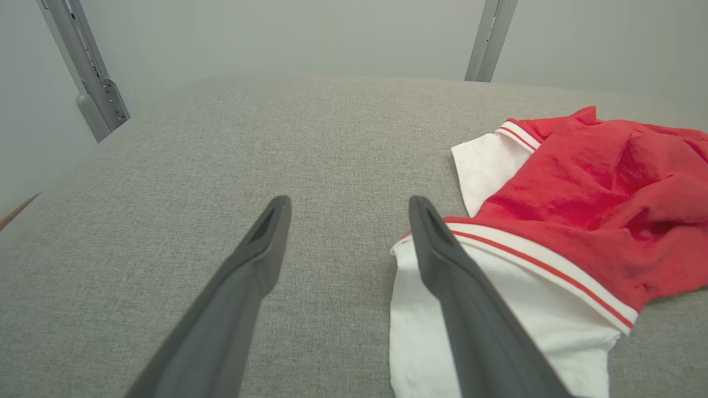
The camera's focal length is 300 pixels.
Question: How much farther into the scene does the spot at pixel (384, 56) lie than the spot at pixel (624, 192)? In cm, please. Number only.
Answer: 51.6

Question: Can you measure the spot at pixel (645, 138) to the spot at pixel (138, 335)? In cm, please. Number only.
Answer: 38.1

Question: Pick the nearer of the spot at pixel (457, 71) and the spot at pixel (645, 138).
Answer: spot at pixel (645, 138)

